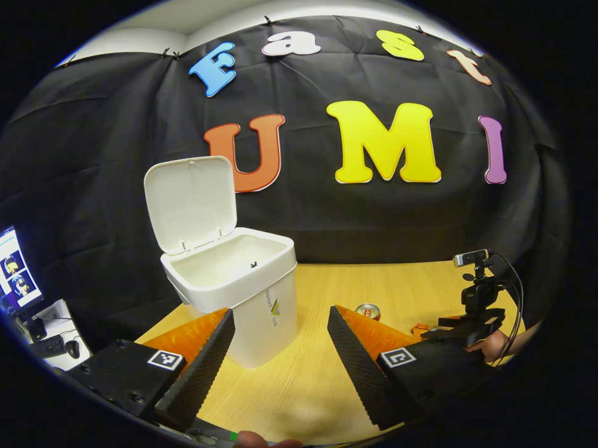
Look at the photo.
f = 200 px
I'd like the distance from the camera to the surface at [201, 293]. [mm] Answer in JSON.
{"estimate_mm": 207}

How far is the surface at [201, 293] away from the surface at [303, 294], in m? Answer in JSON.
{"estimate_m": 0.406}

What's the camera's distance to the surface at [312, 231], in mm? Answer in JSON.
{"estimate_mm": 638}

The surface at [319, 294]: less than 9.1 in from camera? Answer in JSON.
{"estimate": false}

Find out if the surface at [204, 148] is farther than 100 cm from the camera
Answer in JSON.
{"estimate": false}

